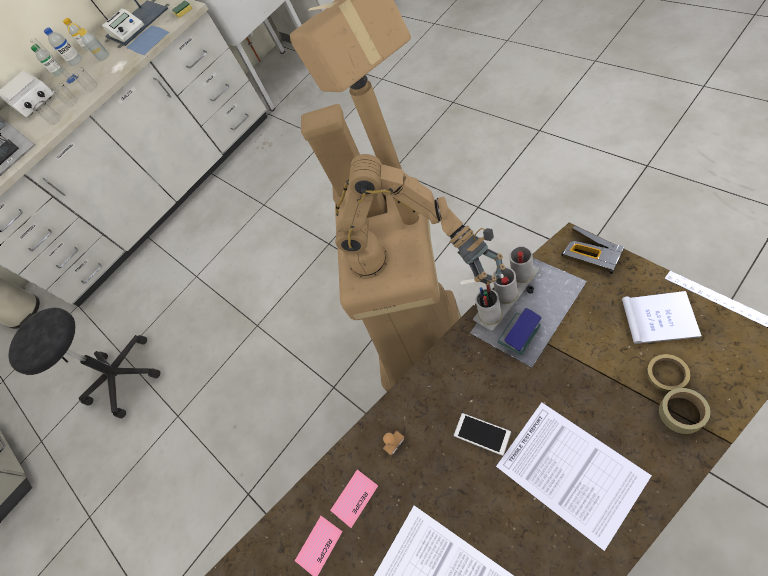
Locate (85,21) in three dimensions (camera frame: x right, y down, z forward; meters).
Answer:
(-1.774, -1.584, 2.924)

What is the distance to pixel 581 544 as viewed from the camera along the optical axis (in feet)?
3.765

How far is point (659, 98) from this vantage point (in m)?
2.631

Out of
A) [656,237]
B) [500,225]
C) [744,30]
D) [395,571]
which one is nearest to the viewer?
[395,571]

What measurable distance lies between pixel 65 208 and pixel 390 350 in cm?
213.6

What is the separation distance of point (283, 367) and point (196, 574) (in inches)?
37.51

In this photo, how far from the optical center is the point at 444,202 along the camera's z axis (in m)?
1.201

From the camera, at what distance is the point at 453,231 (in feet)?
3.962

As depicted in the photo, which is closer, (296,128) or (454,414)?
(454,414)

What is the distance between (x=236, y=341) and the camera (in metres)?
2.636

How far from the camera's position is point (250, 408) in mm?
2417

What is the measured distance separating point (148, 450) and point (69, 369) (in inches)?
33.27

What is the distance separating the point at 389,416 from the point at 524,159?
1.819 metres

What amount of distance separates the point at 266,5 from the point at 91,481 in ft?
9.567

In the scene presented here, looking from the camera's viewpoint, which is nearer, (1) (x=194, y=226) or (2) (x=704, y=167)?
(2) (x=704, y=167)

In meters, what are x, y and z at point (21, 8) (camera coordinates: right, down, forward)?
(-1.976, -1.524, 2.682)

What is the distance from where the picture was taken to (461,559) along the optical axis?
120.0 centimetres

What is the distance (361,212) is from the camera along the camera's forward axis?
1212 mm

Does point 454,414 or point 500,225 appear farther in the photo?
point 500,225

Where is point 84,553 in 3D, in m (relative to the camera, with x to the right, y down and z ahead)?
(-1.396, 1.238, 2.293)

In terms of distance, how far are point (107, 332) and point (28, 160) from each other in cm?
102.7

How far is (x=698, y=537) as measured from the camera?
1692mm

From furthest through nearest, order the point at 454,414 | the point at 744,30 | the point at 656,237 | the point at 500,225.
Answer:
the point at 744,30 → the point at 500,225 → the point at 656,237 → the point at 454,414
